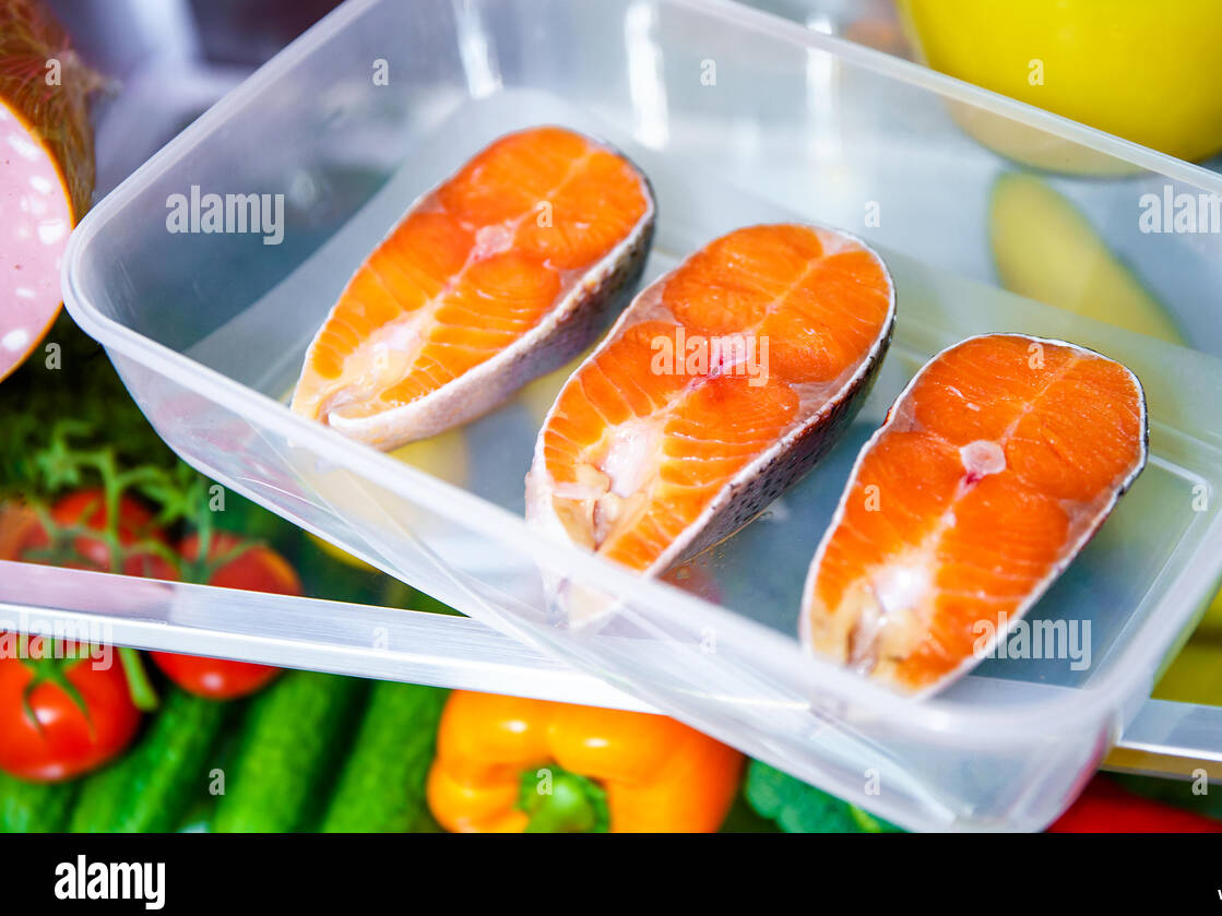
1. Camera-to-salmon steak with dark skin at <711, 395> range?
Roughly 48.6 centimetres.
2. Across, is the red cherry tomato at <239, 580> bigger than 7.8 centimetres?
No
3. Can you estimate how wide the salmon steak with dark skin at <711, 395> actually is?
I'd say 5.7 centimetres.
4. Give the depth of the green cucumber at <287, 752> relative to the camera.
The depth is 53.7 centimetres.
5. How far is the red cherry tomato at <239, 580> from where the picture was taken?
About 50.4 centimetres from the camera.
